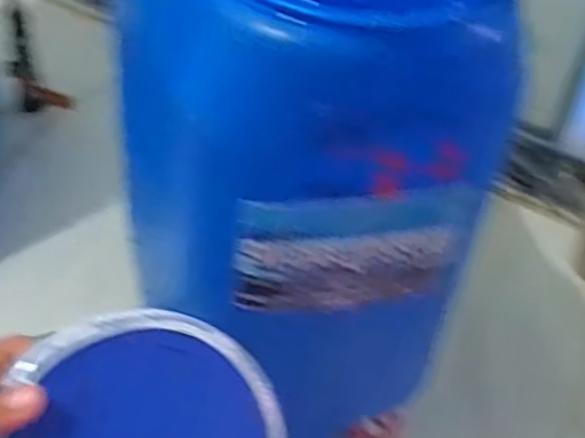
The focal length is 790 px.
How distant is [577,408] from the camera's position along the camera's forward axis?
0.644 meters

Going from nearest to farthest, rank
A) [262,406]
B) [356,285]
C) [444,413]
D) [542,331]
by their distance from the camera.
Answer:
1. [262,406]
2. [356,285]
3. [444,413]
4. [542,331]

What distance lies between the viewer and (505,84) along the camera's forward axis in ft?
1.146

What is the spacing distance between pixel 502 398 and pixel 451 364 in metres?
0.048

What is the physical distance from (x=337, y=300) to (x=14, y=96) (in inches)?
22.85

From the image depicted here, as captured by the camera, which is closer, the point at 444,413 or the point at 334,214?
the point at 334,214

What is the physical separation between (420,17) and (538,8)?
0.435 meters

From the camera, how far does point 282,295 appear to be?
1.276 ft

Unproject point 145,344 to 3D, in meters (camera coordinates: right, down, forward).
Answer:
(-0.060, 0.051, 0.319)

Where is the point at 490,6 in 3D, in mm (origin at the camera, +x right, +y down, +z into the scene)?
(81, -87, 335)

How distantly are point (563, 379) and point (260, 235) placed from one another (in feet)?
1.342

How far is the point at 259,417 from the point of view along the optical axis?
0.329 meters

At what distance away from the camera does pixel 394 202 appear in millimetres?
363

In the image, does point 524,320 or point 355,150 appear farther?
point 524,320

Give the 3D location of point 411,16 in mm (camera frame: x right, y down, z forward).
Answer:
(46, -79, 318)

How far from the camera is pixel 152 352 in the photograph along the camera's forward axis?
1.049 feet

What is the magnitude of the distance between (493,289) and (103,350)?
483 millimetres

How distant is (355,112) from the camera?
33.2 centimetres

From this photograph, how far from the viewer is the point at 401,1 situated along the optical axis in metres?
0.316

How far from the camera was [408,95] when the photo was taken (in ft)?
1.081

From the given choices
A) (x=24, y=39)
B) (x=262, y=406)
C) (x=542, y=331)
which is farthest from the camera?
(x=24, y=39)

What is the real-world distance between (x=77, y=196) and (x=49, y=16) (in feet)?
0.609

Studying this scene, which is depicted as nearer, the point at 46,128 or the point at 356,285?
the point at 356,285
